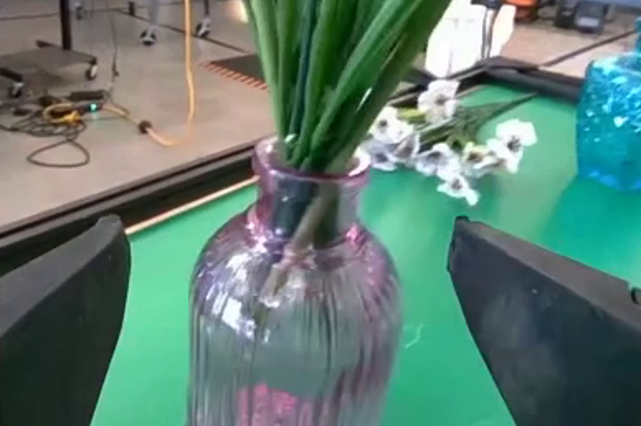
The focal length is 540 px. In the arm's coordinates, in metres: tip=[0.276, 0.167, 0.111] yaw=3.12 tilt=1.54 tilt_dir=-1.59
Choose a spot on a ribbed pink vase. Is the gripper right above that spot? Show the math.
Ribbed pink vase: at (294, 286)
Spot straight below the gripper: (295, 241)
Error right in the picture ~ 0.004 m
Error up in the picture ~ 0.011 m, ignoring height (the point only appears below the landing spot because of the viewpoint)
Picture right, in the arm's axes = (cos(yaw), sin(yaw)) = (cos(3.12), sin(3.12)) = (-1.000, 0.022)
Picture up, in the arm's axes = (-sin(yaw), cos(yaw)) = (-0.022, -1.000)
Move = error right * picture right + error up * picture up = 0.004 * (-1.000, 0.022) + 0.011 * (-0.022, -1.000) = (-0.004, -0.011) m
Target = tip + move = (0.276, 0.167) + (-0.004, -0.011) = (0.272, 0.156) m
Length of the move = sqrt((-0.004)**2 + (-0.011)**2) = 0.012 m
Lined up (within 0.02 m)? 0.012 < 0.02, so yes
